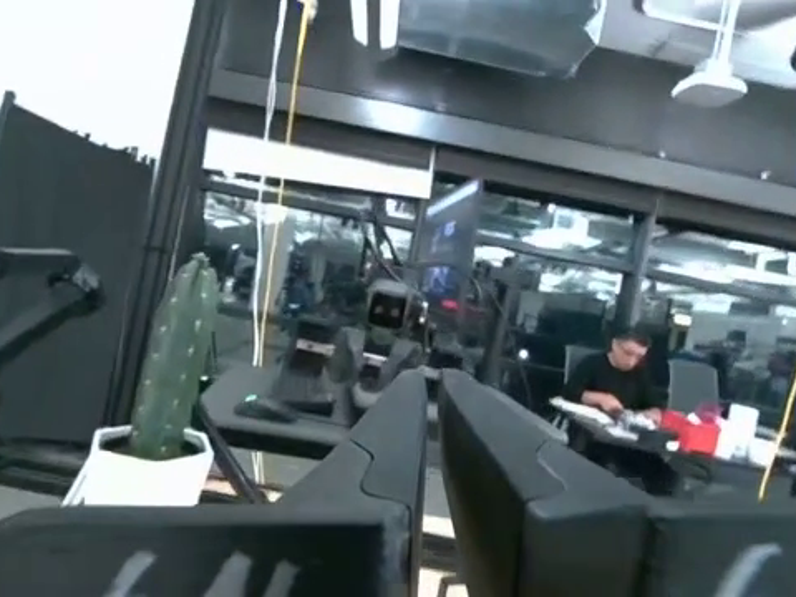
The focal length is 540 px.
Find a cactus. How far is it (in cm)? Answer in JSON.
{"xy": [174, 367], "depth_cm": 61.2}
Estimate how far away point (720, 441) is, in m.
2.401
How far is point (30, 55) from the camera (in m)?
2.801
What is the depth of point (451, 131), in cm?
356.2
